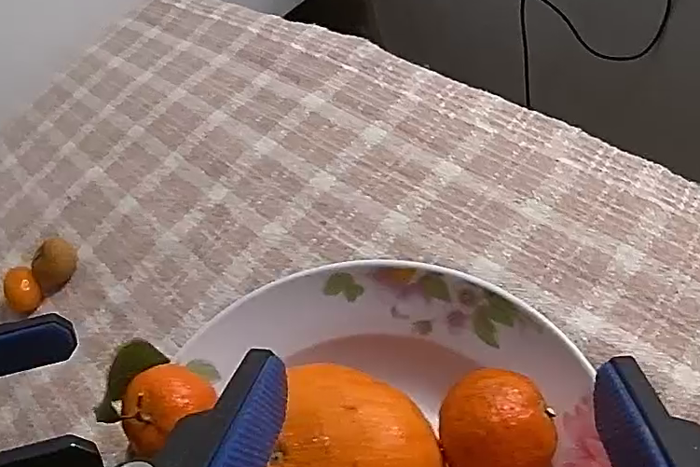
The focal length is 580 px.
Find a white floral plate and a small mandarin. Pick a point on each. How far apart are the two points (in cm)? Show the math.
White floral plate: pixel (376, 304), depth ≈ 21.5 cm
Small mandarin: pixel (497, 430), depth ≈ 15.4 cm
Difference across the image ≈ 4.8 cm
Depth difference = 21.5 − 15.4 = 6.1 cm
Total distance = √(difference across the image² + depth difference²) = √(4.8² + 6.1²) = 7.8 cm
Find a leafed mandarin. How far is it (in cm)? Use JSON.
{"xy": [161, 402], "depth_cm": 15.7}
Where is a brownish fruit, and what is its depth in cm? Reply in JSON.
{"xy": [54, 264], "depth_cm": 26.5}
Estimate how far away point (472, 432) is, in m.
0.15
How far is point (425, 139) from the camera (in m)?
0.30
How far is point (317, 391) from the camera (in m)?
0.16
